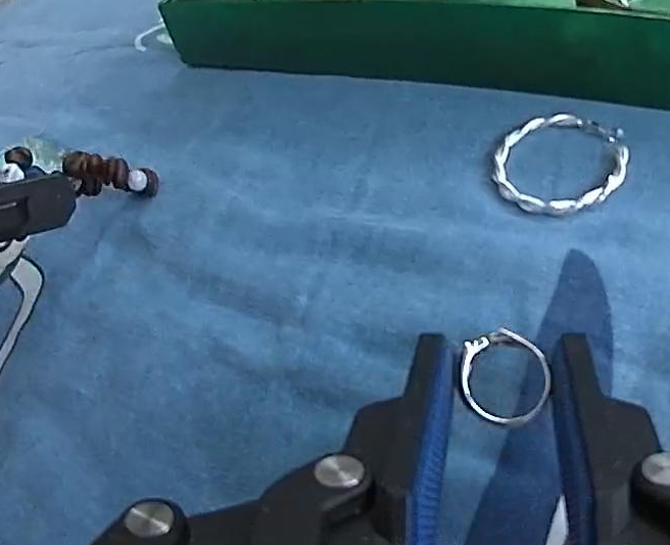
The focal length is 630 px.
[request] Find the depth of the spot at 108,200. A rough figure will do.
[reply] 10 inches.
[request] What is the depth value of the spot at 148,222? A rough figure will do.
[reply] 9 inches.
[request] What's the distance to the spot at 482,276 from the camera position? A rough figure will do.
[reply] 6 inches.
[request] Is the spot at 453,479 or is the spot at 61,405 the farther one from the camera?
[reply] The spot at 61,405.
